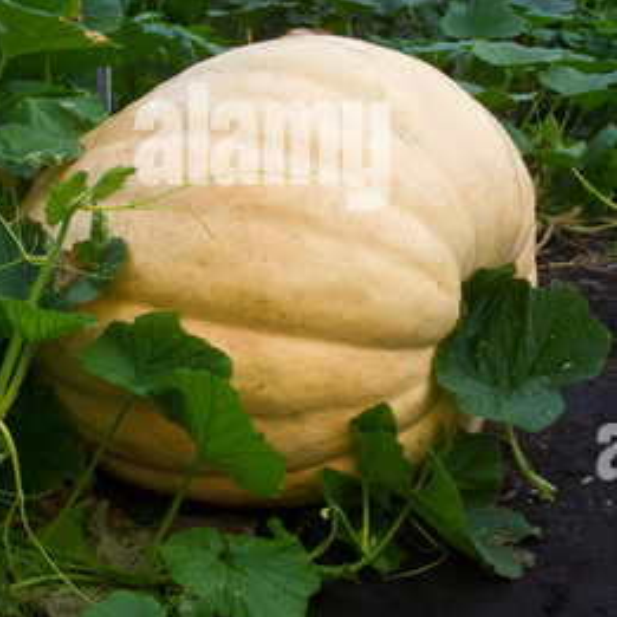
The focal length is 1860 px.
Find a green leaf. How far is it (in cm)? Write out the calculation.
Position in the image: (247, 580)
Edge pixels: (166, 542), (306, 608)
Size in the image = √((306 − 166)² + (608 − 542)²) = 155 px
Physical size ≈ 26.7 cm
Depth = focal length × physical size ÷ size in the image = 1860 × 26.7 ÷ 155 = 320.4 cm
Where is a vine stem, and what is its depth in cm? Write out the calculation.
Position in the image: (88, 471)
Edge pixels: (46, 540), (133, 393)
Size in the image = √((133 − 46)² + (540 − 393)²) = 171 px
Physical size ≈ 32.3 cm
Depth = focal length × physical size ÷ size in the image = 1860 × 32.3 ÷ 171 = 351.3 cm
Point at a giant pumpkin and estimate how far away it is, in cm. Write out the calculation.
Position in the image: (296, 244)
Edge pixels: (107, 466), (452, 83)
Size in the image = √((452 − 107)² + (466 − 83)²) = 515 px
Physical size ≈ 103.2 cm
Depth = focal length × physical size ÷ size in the image = 1860 × 103.2 ÷ 515 = 372.7 cm
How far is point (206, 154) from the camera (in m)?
3.797
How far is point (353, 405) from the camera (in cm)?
366.0
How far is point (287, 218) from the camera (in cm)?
367.8
